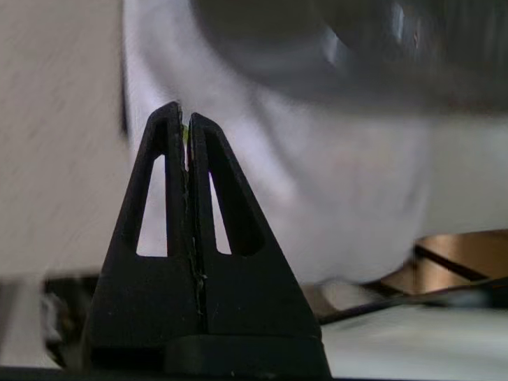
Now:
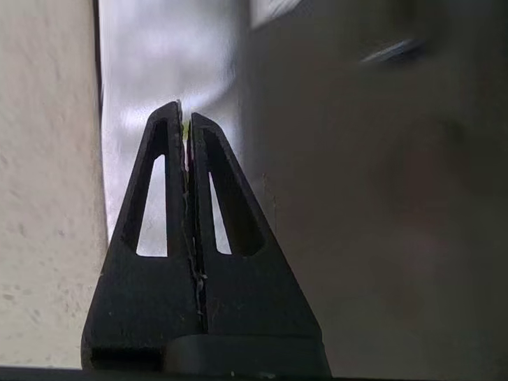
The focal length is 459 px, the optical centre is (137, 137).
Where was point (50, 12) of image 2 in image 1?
out of view
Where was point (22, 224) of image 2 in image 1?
out of view
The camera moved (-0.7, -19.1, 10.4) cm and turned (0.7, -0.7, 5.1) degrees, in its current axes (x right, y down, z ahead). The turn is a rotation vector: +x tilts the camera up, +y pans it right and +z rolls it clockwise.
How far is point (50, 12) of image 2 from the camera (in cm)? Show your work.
In image 1: out of view, so can't triangulate
Depth by eye ~ 25.9 cm
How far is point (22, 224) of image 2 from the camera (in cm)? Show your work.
In image 1: out of view, so can't triangulate
Depth by eye ~ 24.3 cm
